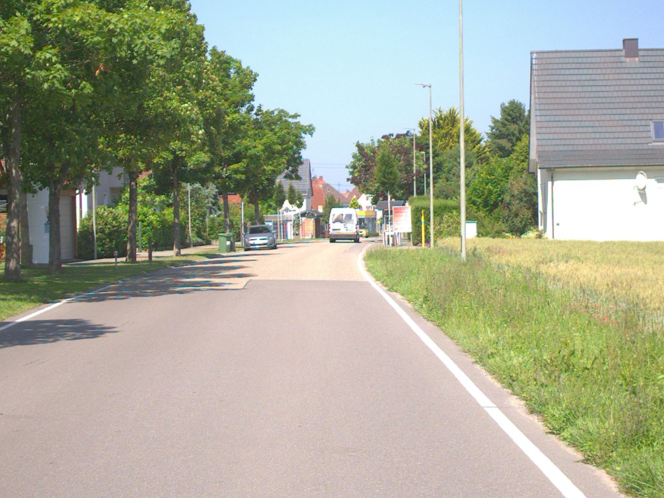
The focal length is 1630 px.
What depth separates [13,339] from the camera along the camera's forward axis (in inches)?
836

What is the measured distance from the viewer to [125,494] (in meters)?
9.00

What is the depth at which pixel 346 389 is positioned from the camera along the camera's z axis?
47.3 ft

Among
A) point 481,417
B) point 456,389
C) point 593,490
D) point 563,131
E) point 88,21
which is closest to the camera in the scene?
point 593,490

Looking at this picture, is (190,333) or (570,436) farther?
(190,333)

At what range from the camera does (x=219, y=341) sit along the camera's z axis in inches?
778

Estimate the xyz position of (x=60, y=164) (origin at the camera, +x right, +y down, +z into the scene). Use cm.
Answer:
(-775, -238, 4639)

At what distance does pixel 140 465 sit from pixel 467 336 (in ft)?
35.5

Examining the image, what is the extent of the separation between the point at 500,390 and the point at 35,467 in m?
5.61

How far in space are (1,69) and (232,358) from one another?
656 inches

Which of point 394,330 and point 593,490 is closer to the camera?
point 593,490

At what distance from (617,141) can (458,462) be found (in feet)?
231

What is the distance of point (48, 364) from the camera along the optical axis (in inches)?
675

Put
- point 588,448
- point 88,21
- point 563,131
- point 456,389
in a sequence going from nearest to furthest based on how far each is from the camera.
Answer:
point 588,448, point 456,389, point 88,21, point 563,131

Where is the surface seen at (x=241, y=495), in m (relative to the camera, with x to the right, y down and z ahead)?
(-0.50, 1.35, 8.98)

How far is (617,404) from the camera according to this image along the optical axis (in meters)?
12.2

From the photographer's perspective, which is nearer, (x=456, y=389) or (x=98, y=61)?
(x=456, y=389)

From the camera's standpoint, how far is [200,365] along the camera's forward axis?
1678 cm

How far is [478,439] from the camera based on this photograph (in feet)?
36.9

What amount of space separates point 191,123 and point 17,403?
33.6 m

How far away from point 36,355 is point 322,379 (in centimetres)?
451

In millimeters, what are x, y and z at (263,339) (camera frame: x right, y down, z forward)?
(-853, 1128, 20341)

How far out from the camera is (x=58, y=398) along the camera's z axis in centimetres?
1378
